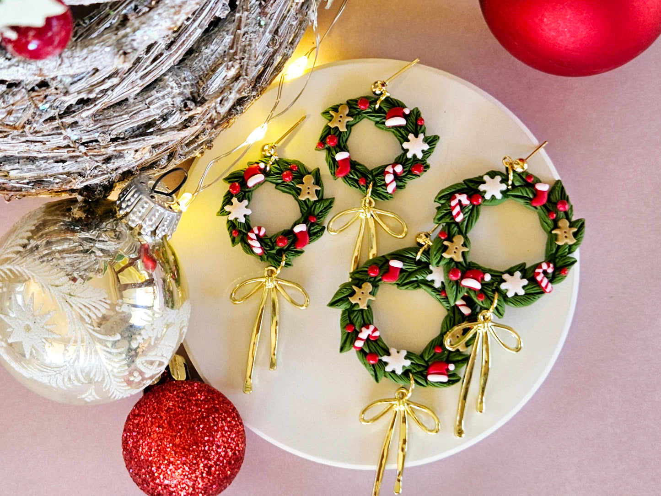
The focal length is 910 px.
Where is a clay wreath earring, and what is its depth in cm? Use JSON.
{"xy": [276, 242], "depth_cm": 23.3}
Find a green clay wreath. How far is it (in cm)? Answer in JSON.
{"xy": [517, 275], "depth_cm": 22.6}
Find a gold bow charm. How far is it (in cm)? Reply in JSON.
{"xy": [483, 341], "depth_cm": 22.7}
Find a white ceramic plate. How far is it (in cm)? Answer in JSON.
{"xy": [402, 317], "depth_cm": 23.4}
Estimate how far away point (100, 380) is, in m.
0.200
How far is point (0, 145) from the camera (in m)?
0.168
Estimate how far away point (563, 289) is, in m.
0.229
